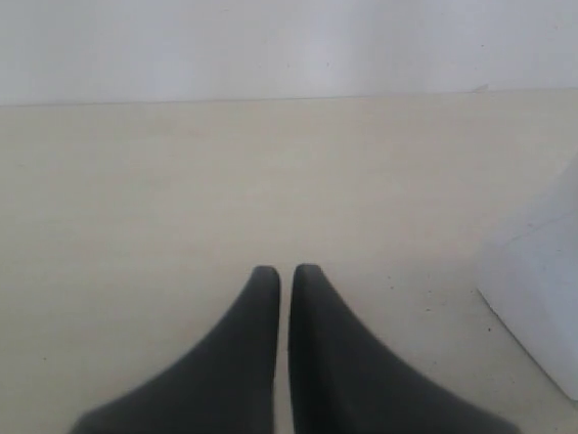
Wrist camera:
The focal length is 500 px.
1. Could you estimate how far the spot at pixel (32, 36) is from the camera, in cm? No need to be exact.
47 cm
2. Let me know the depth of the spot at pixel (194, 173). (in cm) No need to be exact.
40 cm
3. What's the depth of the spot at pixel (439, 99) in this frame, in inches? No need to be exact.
20 in
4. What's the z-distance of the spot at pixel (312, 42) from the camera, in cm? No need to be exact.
49 cm
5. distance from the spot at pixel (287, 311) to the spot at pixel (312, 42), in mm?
427 mm
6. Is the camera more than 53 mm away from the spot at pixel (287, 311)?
yes
